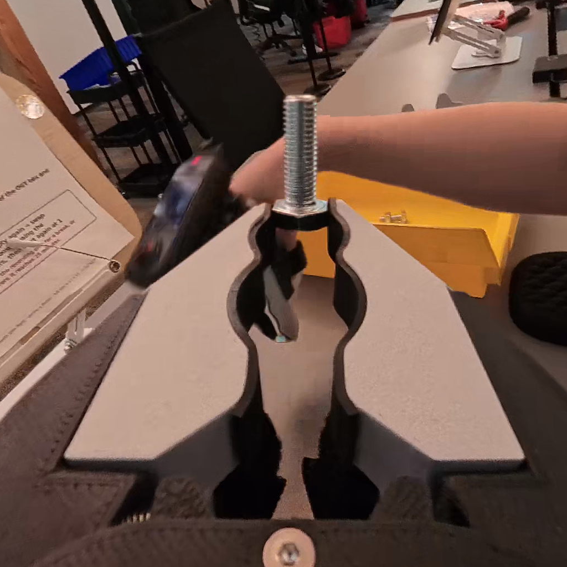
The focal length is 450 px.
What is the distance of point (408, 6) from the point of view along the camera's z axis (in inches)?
72.94

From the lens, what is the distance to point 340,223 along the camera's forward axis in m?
0.12

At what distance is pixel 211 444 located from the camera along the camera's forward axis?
7.2cm

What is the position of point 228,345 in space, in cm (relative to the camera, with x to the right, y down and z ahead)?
(-1.0, 1.1, 8.4)

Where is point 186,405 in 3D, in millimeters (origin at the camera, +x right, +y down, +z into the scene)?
(-15, 19, 75)

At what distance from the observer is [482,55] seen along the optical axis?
1.15m

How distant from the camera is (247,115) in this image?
1.19 metres

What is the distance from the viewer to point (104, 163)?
3.48m

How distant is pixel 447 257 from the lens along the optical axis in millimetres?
454

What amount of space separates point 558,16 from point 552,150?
1.31 meters

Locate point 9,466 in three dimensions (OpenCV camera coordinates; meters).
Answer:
(-0.039, 0.025, 0.068)

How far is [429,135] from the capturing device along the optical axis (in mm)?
358

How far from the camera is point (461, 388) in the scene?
0.07 metres
